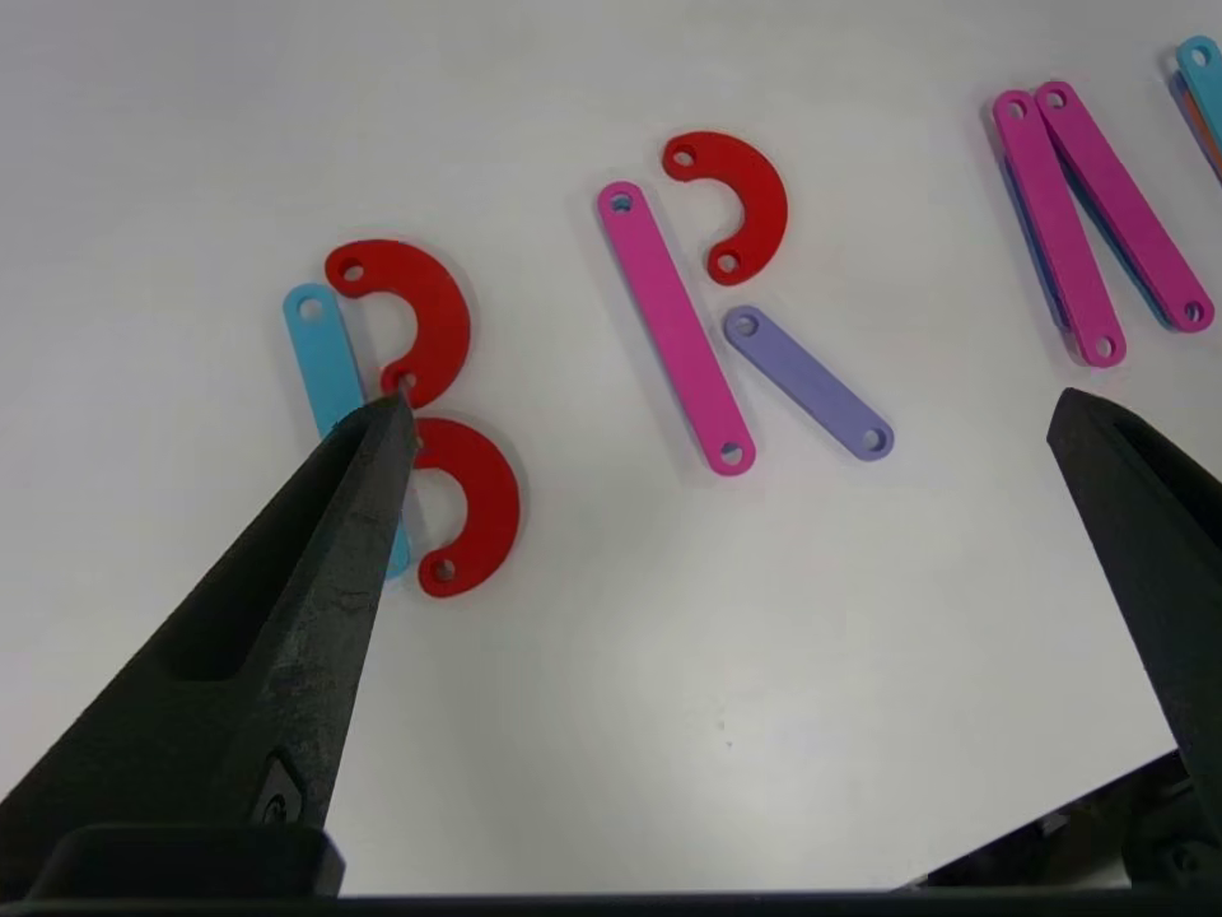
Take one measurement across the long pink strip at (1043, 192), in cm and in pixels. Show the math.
Real size ≈ 13.2 cm
Endpoints: (1006, 93), (1108, 366)
Size in the image = sqrt((1108 - 1006)^2 + (366 - 93)^2) = 291 px
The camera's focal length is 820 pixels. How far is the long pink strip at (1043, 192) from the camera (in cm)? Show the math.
Depth = focal length * real size / size in the image = 820 * 13.2 / 291 = 37.2 cm
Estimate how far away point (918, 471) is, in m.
0.348
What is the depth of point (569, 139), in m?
0.358
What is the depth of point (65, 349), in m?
0.327
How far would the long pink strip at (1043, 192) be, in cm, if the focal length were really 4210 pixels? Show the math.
Depth = focal length * real size / size in the image = 4210 * 13.2 / 291 = 191.0 cm
